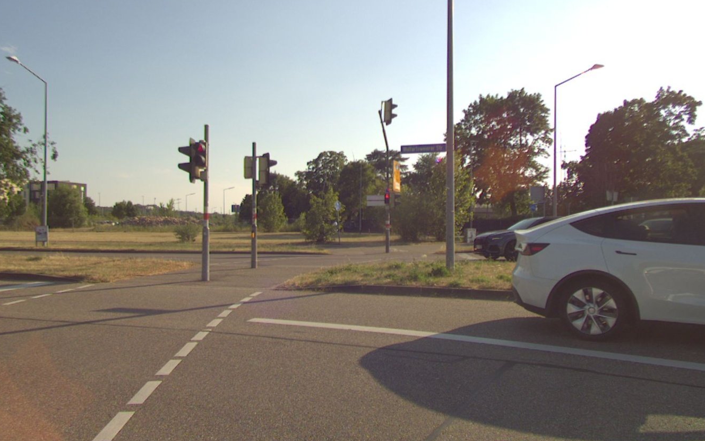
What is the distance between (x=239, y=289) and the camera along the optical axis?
10.7 metres

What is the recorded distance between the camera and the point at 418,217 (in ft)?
118

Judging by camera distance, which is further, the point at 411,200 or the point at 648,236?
the point at 411,200

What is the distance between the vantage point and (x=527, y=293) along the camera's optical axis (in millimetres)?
6374

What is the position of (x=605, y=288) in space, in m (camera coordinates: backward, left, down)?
(-6.12, -2.84, 0.75)

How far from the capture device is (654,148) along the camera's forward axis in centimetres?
5486

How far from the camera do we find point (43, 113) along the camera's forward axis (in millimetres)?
30013

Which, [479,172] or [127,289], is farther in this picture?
[479,172]

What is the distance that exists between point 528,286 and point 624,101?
66.3 metres

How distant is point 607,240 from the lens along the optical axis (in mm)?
6249

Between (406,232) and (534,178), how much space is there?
148 ft

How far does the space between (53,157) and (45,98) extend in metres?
3.85

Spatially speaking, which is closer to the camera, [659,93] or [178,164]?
[178,164]

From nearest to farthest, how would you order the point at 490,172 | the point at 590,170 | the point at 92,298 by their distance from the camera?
the point at 92,298, the point at 590,170, the point at 490,172

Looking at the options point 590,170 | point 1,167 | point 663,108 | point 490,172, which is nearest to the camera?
point 1,167

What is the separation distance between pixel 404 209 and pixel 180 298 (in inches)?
1066

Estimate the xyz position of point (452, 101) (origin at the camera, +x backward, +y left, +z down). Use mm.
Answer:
(-12321, -2301, -2668)

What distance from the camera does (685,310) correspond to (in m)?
5.83

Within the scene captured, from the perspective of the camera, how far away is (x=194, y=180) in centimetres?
1221

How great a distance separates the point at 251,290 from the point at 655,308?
7.10 meters

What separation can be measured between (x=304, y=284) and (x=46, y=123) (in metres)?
26.8

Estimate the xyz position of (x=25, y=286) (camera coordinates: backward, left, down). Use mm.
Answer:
(-11029, 7025, 1365)

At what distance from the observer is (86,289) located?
10.4 m
